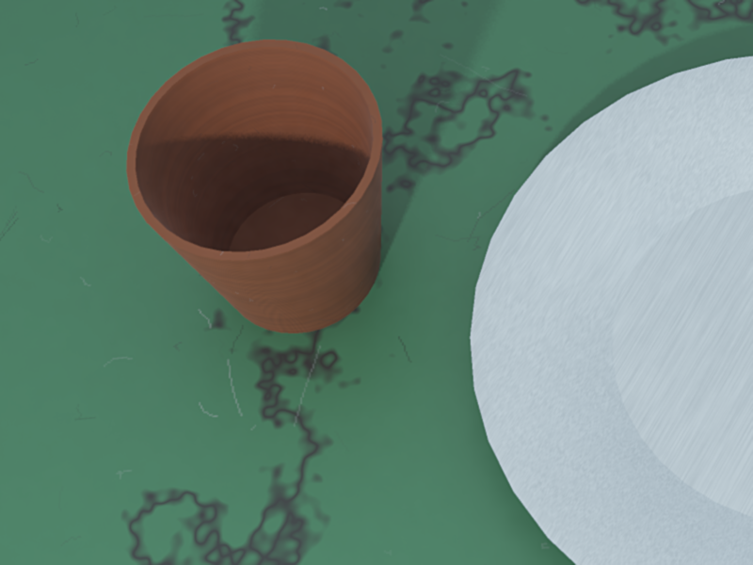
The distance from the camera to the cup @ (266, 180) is 22 in.
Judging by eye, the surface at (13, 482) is 21 in from the camera.
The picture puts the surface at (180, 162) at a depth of 21 in.
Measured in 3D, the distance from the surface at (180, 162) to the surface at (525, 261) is 5 in.
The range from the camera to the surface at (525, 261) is 21 in.
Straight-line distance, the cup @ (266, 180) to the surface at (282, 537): 5 in.
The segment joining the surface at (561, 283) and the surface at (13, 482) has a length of 8 in.
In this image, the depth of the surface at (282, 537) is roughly 20 in.
